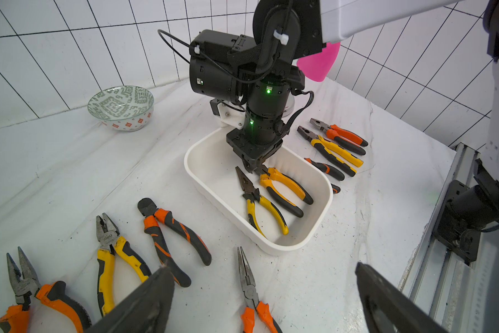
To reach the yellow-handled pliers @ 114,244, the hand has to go left.
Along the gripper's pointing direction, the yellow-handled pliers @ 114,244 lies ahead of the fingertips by 4.9 inches.
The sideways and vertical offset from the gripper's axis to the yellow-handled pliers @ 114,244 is 8.0 inches to the left and 4.8 inches down.
